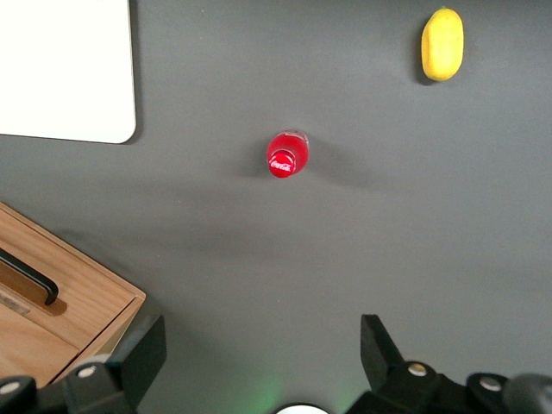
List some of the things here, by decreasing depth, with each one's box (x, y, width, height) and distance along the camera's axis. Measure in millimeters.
- wooden drawer box: [0, 203, 145, 183], 518 mm
- white rectangular board: [0, 0, 136, 143], 501 mm
- yellow mango: [421, 8, 43, 73], 411 mm
- red coca-cola bottle: [267, 130, 42, 49], 338 mm

